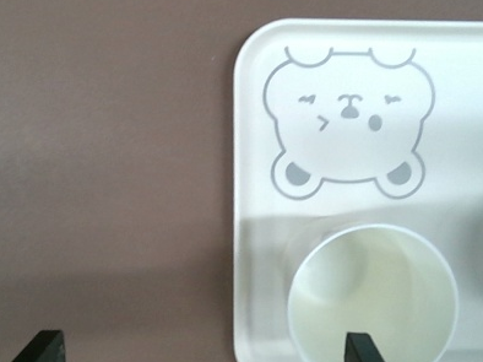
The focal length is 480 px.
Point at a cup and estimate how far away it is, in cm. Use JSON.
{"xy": [375, 280], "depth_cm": 29.0}
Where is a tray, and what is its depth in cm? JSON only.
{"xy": [482, 118], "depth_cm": 28.7}
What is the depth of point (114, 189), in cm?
28.3
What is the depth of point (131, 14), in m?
0.276
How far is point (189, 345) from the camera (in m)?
0.292
